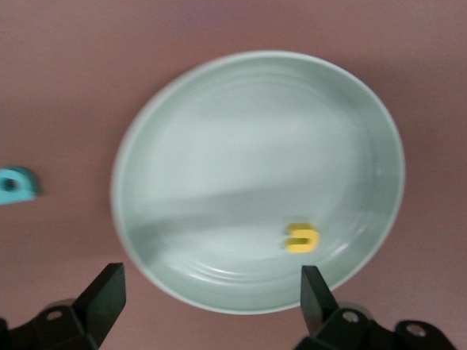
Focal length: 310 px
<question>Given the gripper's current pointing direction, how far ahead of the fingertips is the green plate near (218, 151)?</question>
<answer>About 60 millimeters.</answer>
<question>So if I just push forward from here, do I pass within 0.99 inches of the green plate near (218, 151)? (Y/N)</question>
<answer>N</answer>
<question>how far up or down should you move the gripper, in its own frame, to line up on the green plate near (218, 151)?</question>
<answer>Up by 59 millimeters.</answer>
